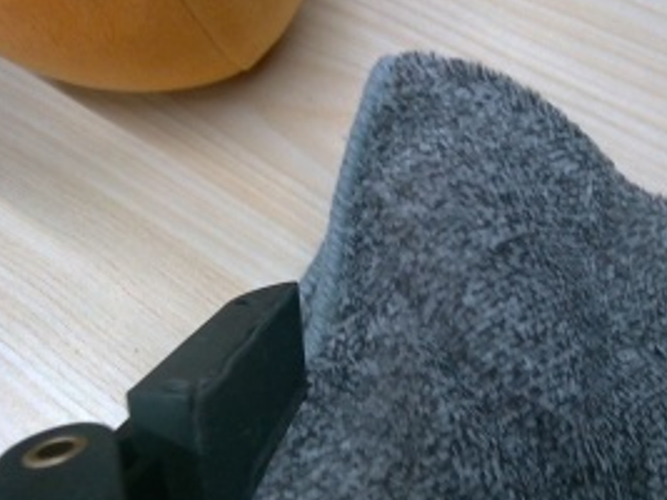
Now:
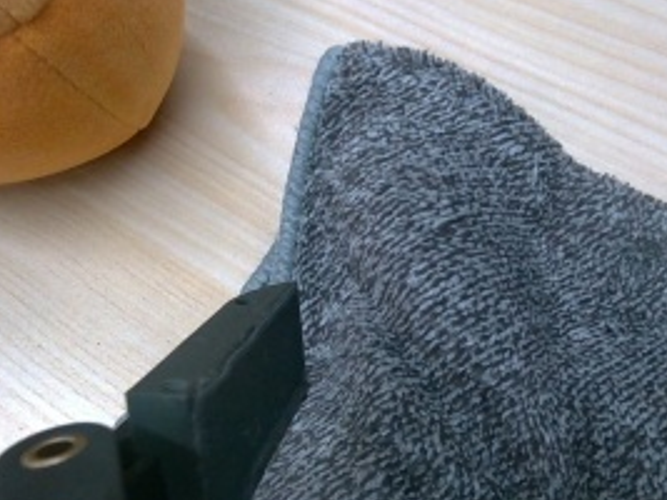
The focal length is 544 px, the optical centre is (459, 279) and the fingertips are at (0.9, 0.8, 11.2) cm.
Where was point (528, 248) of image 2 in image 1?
[581, 268]
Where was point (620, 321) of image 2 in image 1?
out of view
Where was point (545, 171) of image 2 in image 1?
[599, 190]
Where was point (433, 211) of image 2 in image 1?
[490, 229]
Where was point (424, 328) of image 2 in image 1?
[480, 349]
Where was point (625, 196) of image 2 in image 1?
out of view
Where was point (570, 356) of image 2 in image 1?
[620, 378]
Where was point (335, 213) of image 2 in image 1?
[385, 227]
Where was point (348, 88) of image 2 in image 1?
[401, 99]
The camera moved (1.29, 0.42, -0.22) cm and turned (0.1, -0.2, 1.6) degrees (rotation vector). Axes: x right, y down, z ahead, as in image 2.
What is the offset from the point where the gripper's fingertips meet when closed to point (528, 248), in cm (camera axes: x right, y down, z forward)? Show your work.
Match in image 1: (581, 268)
Lens distortion: small
Corrected for the turn = (581, 268) rotated by (-0.1, 0.2, -1.6) degrees = (583, 266)
Parallax in x = 583 - 528 = 55 px
Pixels from centre = 583 - 459 = 124 px
Depth = (focal length * move right - pixels from centre * move ahead) / parallax = (544 * 1.29 - 124 * (-0.22)) / 55 = (701.76 - (-27.28)) / 55 = 729.04 / 55 = 13.3 cm
Right of the camera = (x - centre x) * depth / focal length = (528 - 459) * 13.3 / 544 = 1.7 cm
Down from the camera = (y - centre y) * depth / focal length = (248 - 279) * 13.3 / 544 = -0.8 cm
From the fingertips = (right, down, depth) - fingertips = (1.7, -0.8, 13.3) - (0.9, 0.8, 11.2) = (0.8, -1.6, 2.1) cm
Is that point where the fingertips would close? no
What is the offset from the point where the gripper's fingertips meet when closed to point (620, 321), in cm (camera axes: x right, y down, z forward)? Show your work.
Match in image 1: out of view, so can't triangulate
Depth by eye ≈ 12.4 cm
Right of the camera = (x - centre x) * depth / focal length = (620 - 459) * 12.4 / 544 = 3.7 cm
Down from the camera = (y - centre y) * depth / focal length = (321 - 279) * 12.4 / 544 = 1.0 cm
From the fingertips = (right, down, depth) - fingertips = (3.7, 1.0, 12.4) - (0.9, 0.8, 11.2) = (2.8, 0.2, 1.2) cm
Is that point where the fingertips would close? maybe
